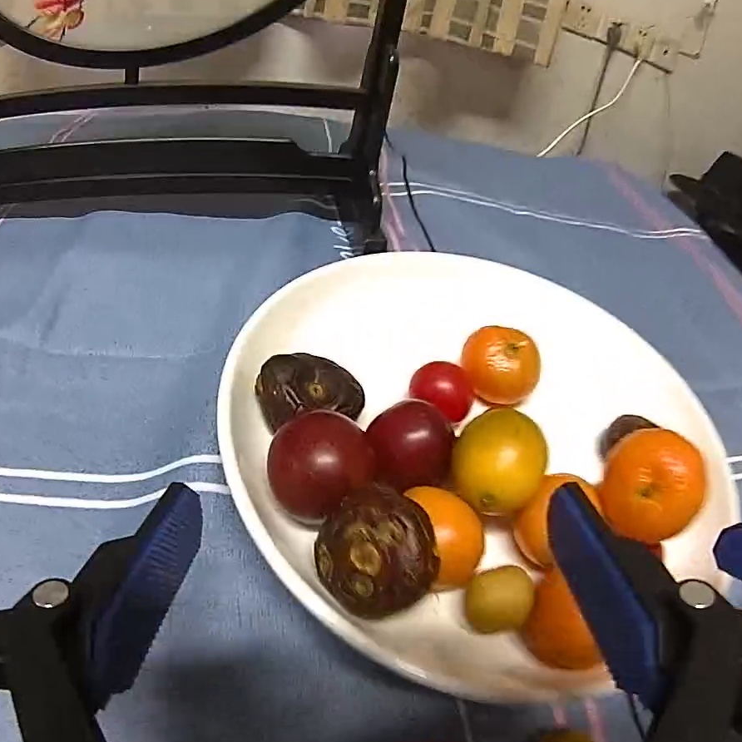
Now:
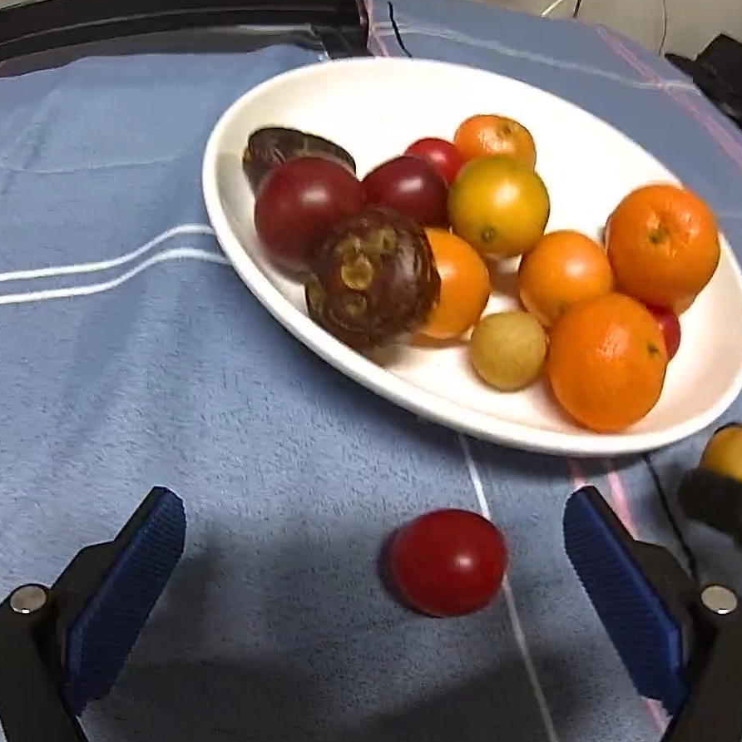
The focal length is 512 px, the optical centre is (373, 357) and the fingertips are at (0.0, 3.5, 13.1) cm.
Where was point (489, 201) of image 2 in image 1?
[490, 467]
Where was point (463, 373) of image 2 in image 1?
[458, 619]
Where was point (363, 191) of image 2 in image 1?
[371, 447]
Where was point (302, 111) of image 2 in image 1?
[314, 320]
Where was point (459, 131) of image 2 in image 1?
[466, 349]
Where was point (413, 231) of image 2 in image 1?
[417, 518]
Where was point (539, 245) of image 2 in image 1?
[535, 495]
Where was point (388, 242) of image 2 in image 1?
[394, 533]
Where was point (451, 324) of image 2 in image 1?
[449, 583]
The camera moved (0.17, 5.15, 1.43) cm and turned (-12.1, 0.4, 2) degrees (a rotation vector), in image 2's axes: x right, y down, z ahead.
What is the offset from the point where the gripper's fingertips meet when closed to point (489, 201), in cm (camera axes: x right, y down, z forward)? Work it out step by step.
In image 1: (490, 467)
Lens distortion: too large to triangulate
Depth: about 16.0 cm
Right of the camera: about 3.8 cm
Down from the camera: about -5.1 cm
From the fingertips = (right, down, depth) - fingertips = (3.8, -5.1, 16.0) - (0.0, 3.5, 13.1) = (3.8, -8.6, 2.9) cm
Is that point where the fingertips would close? no
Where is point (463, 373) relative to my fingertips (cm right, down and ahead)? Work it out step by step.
In image 1: (458, 619)
Lens distortion: too large to triangulate
Depth: about 17.2 cm
Right of the camera = (x - centre x) * depth / focal length = (463 - 373) * 17.2 / 512 = 3.0 cm
Down from the camera = (y - centre y) * depth / focal length = (373 - 357) * 17.2 / 512 = 0.5 cm
From the fingertips = (right, down, depth) - fingertips = (3.0, 0.5, 17.2) - (0.0, 3.5, 13.1) = (3.0, -3.0, 4.1) cm
Is that point where the fingertips would close? no
